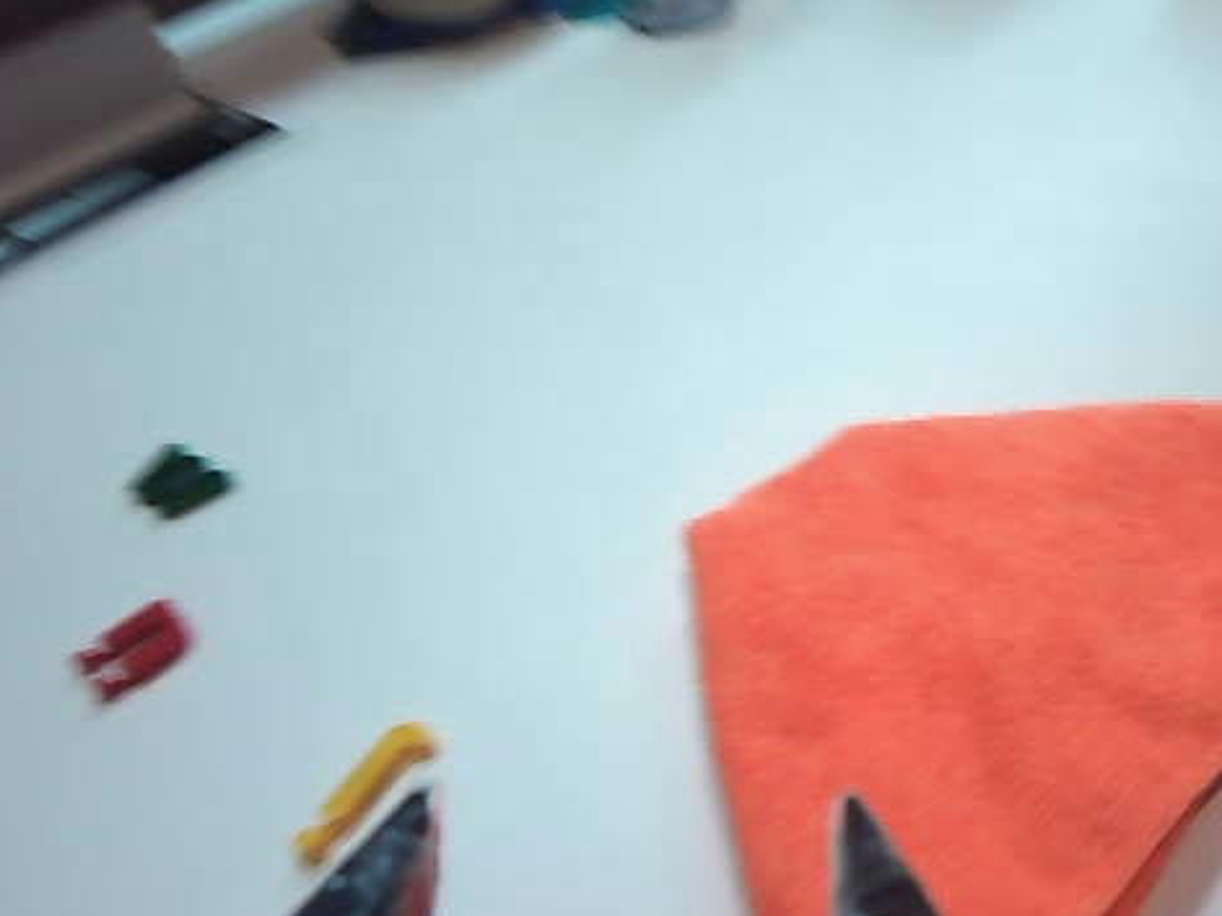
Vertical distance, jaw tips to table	18.4 cm
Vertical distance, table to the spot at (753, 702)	2.6 cm
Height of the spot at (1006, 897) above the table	1.9 cm
